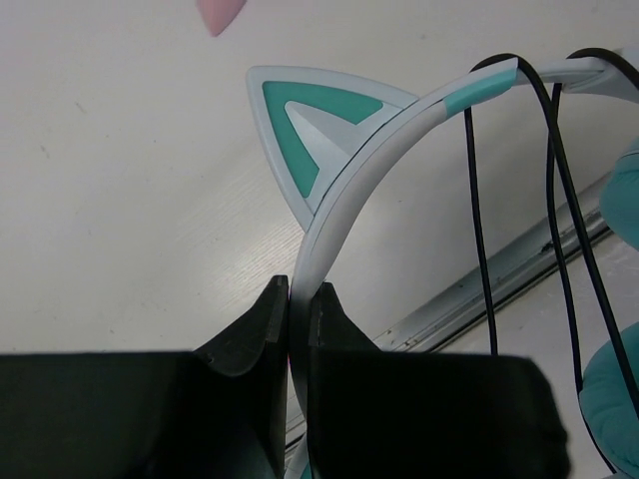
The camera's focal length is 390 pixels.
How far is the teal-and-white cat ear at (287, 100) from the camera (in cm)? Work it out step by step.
Physical span ≈ 4.0 cm
Endpoints: (250, 69), (352, 156)
Span in pixels = √((352 - 250)² + (156 - 69)²) = 134 px
Depth = focal length × physical span / span in pixels = 390 × 4.0 / 134 = 11.6 cm
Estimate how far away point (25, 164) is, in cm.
42.9
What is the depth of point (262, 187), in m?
0.388
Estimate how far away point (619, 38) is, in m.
0.328
